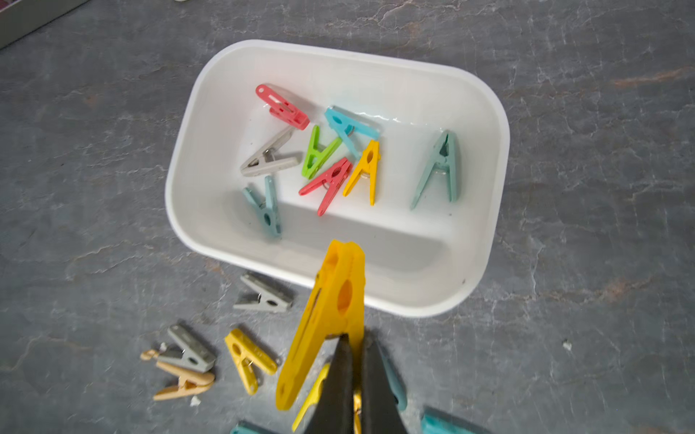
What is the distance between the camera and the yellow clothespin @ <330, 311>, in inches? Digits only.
3.0

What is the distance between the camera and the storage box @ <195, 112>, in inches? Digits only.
7.9

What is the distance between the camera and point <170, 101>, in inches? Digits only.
11.2

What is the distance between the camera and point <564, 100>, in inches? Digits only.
8.7

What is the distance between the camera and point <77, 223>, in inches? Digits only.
11.2

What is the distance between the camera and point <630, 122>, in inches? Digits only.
8.3

